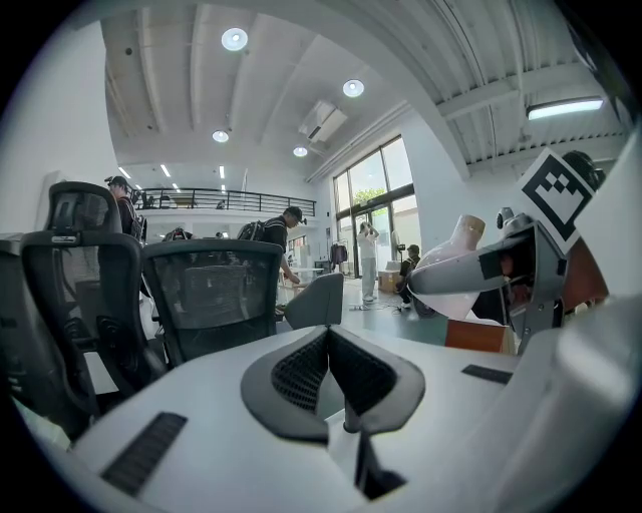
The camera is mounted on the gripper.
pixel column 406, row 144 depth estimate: 313.5 cm
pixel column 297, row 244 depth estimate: 672.6 cm
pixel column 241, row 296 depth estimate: 51.8 cm
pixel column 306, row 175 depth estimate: 607.5 cm
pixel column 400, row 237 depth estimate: 407.6 cm
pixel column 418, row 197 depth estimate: 316.4 cm
